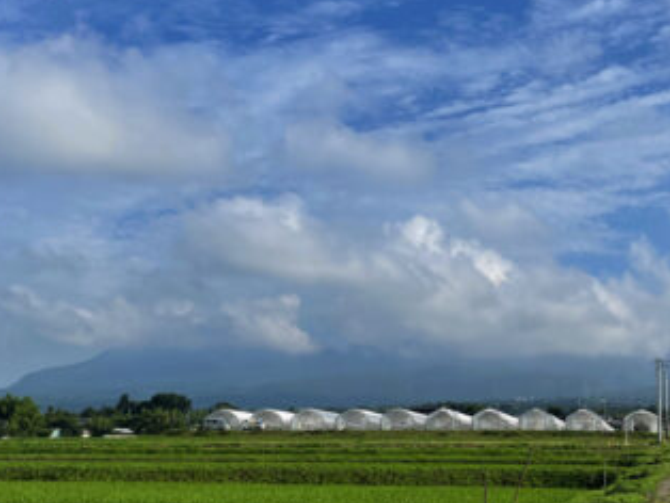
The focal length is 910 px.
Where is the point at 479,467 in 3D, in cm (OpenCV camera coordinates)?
(708, 1055, 4405)

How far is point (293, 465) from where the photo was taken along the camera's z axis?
47.3m

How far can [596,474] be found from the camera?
42.2 meters

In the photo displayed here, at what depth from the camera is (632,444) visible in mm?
74044

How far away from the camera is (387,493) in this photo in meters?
34.2

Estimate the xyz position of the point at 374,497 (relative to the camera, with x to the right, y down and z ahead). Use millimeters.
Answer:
(1490, 8565, 32089)

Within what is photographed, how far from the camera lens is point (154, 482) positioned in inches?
1616

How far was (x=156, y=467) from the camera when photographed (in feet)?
158

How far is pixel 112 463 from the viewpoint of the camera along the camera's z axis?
2024 inches

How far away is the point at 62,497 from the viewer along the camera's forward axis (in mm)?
33768

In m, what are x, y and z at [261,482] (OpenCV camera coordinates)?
(-3.07, 10.38, 42.24)

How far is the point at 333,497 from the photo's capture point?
106 feet
